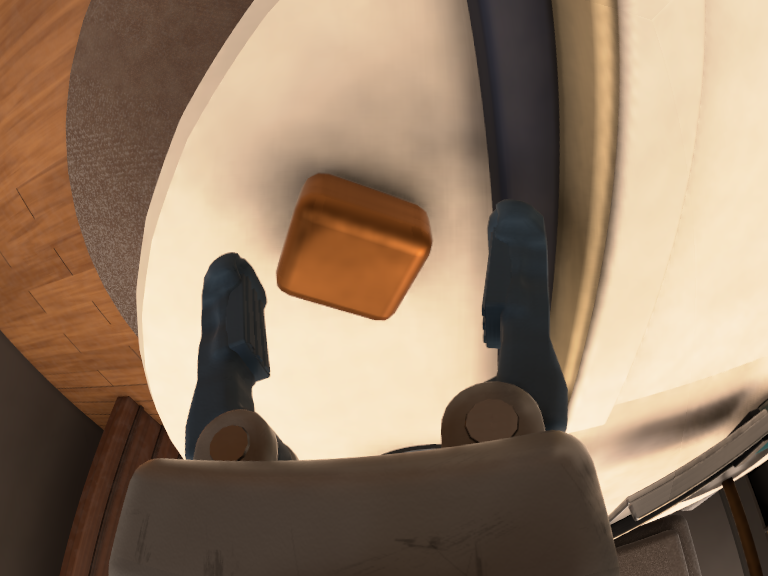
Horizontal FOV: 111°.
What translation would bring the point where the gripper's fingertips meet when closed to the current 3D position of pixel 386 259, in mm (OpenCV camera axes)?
(6, 1, 17)

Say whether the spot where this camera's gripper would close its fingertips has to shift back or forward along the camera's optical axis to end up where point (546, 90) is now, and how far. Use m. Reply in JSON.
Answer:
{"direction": "back", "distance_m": 0.021}

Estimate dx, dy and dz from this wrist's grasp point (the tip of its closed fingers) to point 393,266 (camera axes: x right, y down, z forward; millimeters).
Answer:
(8, 3, 19)

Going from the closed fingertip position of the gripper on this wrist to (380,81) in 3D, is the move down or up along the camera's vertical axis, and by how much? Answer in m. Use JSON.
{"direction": "up", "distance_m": 0.059}

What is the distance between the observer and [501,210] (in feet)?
0.338

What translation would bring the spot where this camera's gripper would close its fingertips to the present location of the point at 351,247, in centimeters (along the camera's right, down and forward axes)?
(-0.6, -0.3, 1.3)

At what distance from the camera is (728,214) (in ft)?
0.387

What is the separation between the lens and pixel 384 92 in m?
0.125

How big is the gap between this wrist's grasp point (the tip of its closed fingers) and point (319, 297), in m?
0.038

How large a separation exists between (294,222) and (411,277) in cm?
4.7

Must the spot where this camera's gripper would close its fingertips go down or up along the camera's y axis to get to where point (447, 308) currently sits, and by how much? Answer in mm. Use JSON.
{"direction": "down", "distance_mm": 21}

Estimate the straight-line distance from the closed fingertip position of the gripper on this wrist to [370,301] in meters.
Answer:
0.034

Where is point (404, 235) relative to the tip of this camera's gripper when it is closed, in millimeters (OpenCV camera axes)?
(12, -7, 13)

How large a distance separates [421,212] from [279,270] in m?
0.058

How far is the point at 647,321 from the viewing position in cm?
12.4

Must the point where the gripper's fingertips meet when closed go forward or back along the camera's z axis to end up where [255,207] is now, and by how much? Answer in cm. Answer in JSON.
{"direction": "forward", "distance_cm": 3.2}

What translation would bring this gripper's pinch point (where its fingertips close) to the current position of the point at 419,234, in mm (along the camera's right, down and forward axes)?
(17, -8, 14)

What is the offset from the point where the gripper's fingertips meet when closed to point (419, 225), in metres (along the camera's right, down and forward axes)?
(0.017, -0.011, 0.017)

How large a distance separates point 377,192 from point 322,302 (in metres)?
0.047

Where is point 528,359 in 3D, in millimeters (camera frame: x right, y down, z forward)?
(28, 14, 73)
